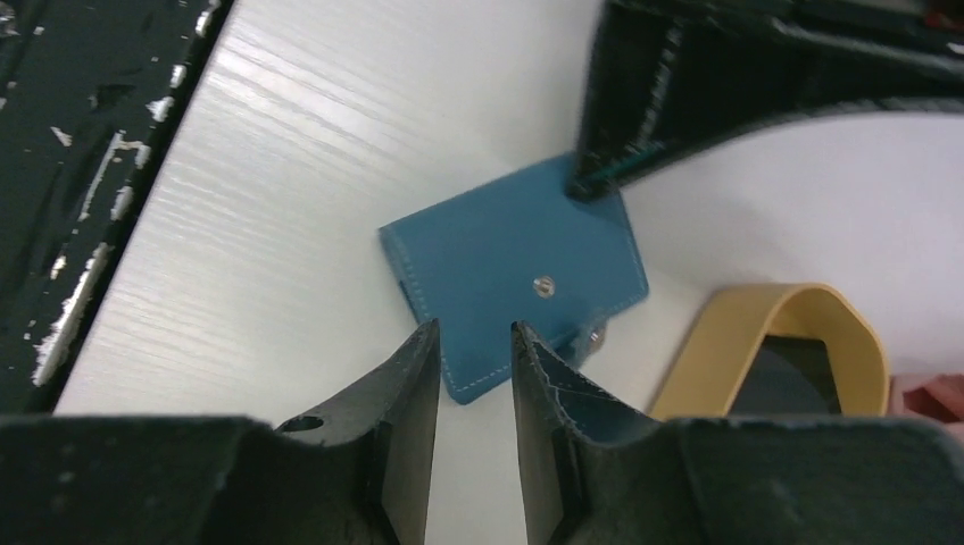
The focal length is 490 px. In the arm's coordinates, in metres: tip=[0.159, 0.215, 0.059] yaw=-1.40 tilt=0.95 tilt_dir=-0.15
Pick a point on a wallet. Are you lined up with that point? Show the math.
Wallet: pixel (513, 254)
Where the gripper would land if it went straight down: (423, 315)
Gap right in the picture ≈ 0.032 m
Gap up in the picture ≈ 0.024 m
Picture right, in the arm's axes = (cos(yaw), sin(yaw)) = (cos(-1.40), sin(-1.40)) = (0.170, -0.985)
Picture up, in the arm's axes = (-sin(yaw), cos(yaw)) = (0.985, 0.170)
Move = gap right × picture right + gap up × picture up = 0.032 × (0.170, -0.985) + 0.024 × (0.985, 0.170) = (0.029, -0.027) m
New position = tip + move = (0.159, 0.215) + (0.029, -0.027) = (0.188, 0.188) m
Length of the move = √(0.029² + (-0.027)²) = 0.040 m
Lined up (within 0.02 m)? 0.040 ≥ 0.02, so no
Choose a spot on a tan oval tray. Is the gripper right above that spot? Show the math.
Tan oval tray: pixel (751, 311)
Where the gripper would land if it went straight down: (423, 315)
Gap right in the picture ≈ 0.145 m
Gap up in the picture ≈ -0.002 m
Picture right, in the arm's axes = (cos(yaw), sin(yaw)) = (cos(-1.40), sin(-1.40)) = (0.170, -0.985)
Picture up, in the arm's axes = (-sin(yaw), cos(yaw)) = (0.985, 0.170)
Move = gap right × picture right + gap up × picture up = 0.145 × (0.170, -0.985) + (-0.002) × (0.985, 0.170) = (0.023, -0.143) m
New position = tip + move = (0.159, 0.215) + (0.023, -0.143) = (0.182, 0.072) m
Length of the move = √(0.023² + (-0.143)²) = 0.145 m
Lined up (within 0.02 m)? 0.145 ≥ 0.02, so no
